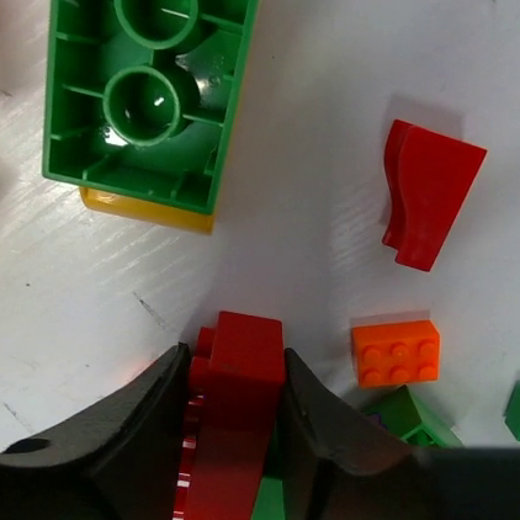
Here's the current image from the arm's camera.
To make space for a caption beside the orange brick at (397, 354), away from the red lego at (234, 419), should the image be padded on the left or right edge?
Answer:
Right.
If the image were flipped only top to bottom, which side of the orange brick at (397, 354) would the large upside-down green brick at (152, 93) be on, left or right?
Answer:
Left.
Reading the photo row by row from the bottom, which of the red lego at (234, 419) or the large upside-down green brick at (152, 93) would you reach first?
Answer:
The red lego.
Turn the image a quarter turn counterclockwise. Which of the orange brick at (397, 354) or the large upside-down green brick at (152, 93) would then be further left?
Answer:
The large upside-down green brick.
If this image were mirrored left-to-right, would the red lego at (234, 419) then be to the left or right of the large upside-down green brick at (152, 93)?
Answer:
Left.
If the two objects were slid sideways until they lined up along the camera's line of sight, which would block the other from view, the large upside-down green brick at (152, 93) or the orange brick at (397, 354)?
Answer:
The large upside-down green brick.
